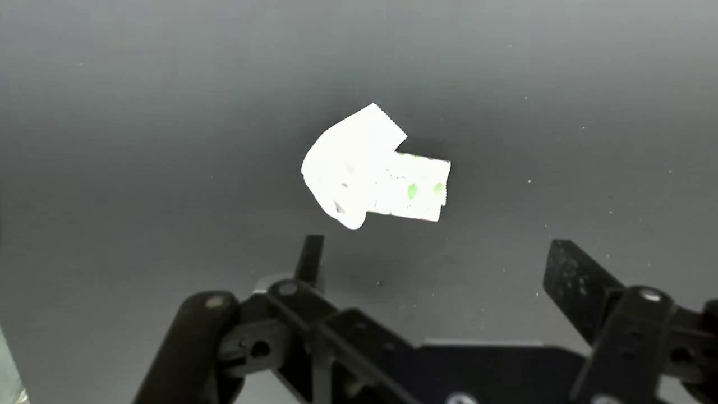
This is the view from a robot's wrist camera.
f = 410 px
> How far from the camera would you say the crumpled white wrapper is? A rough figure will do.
46 cm
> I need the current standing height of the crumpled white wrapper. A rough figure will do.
3 cm
